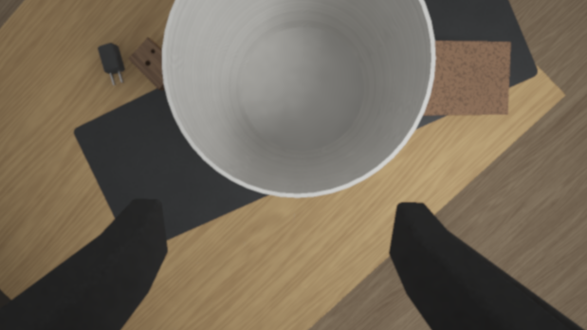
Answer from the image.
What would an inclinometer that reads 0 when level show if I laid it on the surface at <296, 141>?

0 deg

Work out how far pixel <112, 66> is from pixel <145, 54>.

0.050 metres

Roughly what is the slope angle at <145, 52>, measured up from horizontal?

0 deg

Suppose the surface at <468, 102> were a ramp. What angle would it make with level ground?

8 deg

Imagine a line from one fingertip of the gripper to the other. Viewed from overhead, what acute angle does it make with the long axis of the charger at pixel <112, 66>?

74 deg

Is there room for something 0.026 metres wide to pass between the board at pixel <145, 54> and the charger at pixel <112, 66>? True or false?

False

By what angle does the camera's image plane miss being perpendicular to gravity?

6 deg

